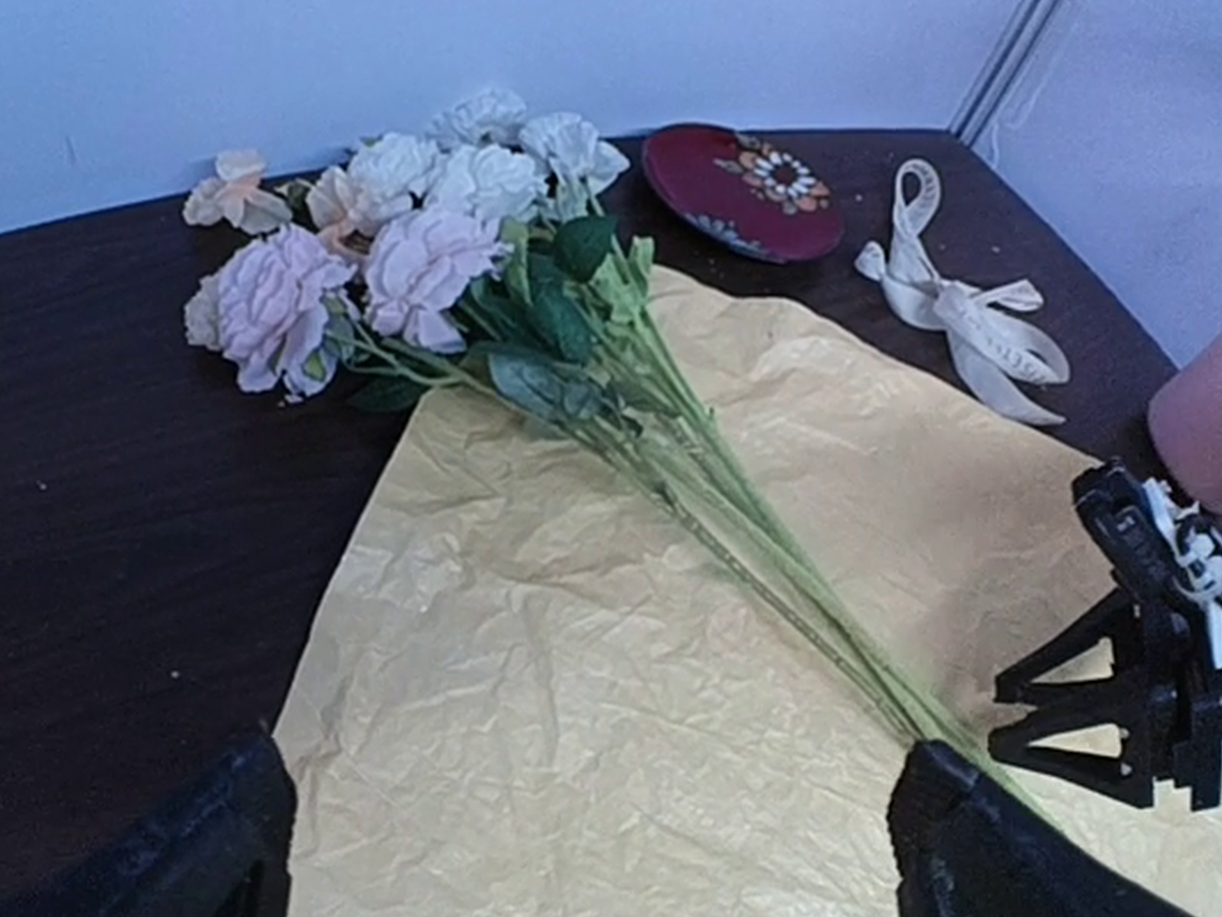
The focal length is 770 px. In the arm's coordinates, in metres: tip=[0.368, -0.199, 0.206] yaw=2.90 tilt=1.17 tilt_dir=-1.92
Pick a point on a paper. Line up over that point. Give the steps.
Paper: at (547, 720)
Spot straight below the gripper: (461, 895)
Error right in the image: about 0.029 m
Error up in the image: about 0.071 m
Image right, in the arm's axes = (cos(yaw), sin(yaw)) = (cos(2.90), sin(2.90)) = (-0.971, 0.239)
Image up, in the arm's axes = (-sin(yaw), cos(yaw)) = (-0.239, -0.971)
Move = error right * image right + error up * image up = 0.029 * (-0.971, 0.239) + 0.071 * (-0.239, -0.971) = (-0.045, -0.062) m
New position = tip + move = (0.368, -0.199) + (-0.045, -0.062) = (0.323, -0.261) m
Length of the move = sqrt((-0.045)^2 + (-0.062)^2) = 0.077 m
Lined up before the move (within 0.02 m)? 0.077 >= 0.02, so no
